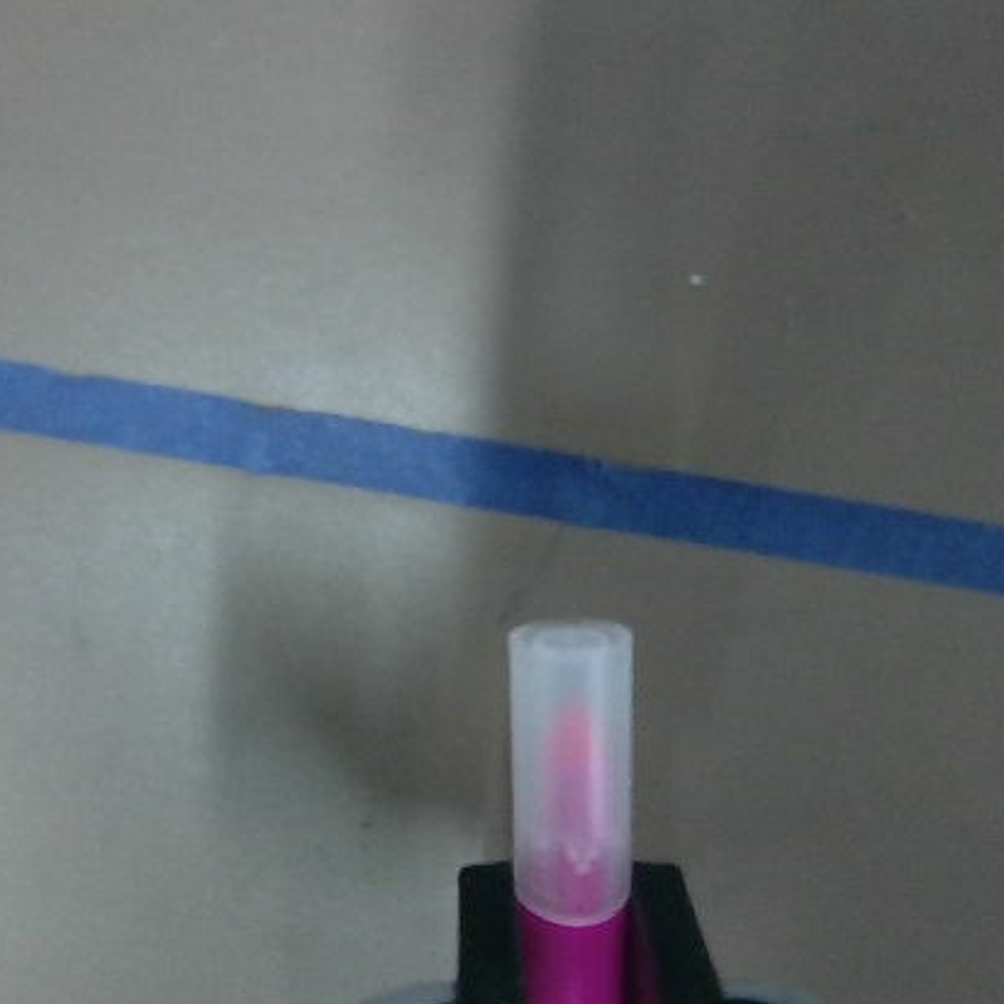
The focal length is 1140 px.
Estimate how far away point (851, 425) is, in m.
0.174
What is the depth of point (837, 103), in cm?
16.5
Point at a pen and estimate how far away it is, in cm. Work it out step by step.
Pixel: (569, 671)
Opposite edges: (515, 866), (629, 866)
Span in pixels = 629 − 515 = 114 px
True span ≈ 1.6 cm
Distance from the camera = focal length × true span / span in pixels = 1140 × 1.6 / 114 = 16.0 cm
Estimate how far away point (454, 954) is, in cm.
19.3
